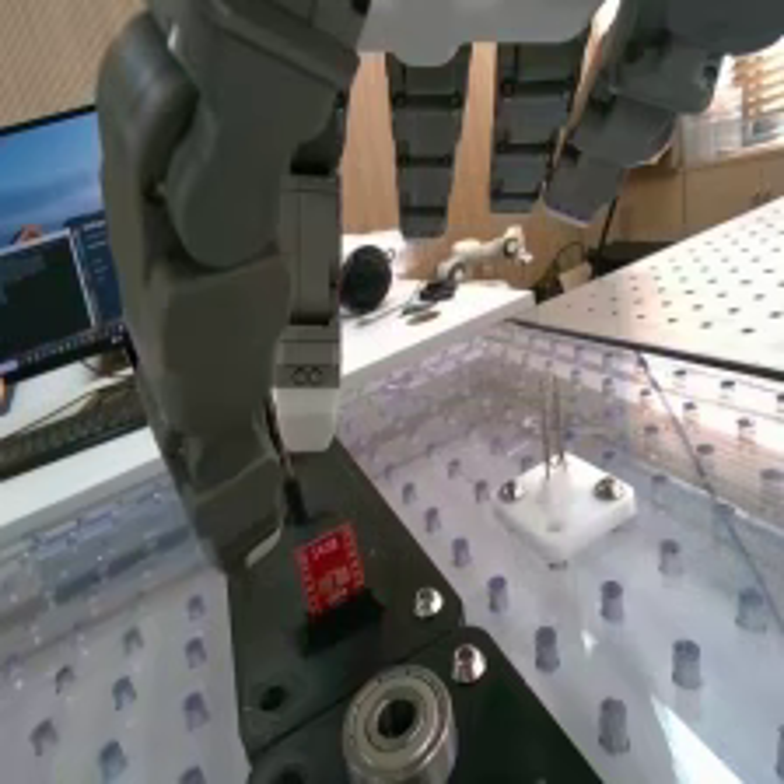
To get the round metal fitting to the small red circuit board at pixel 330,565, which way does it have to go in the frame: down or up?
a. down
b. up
b. up
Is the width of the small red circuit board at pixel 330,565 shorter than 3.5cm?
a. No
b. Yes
b. Yes
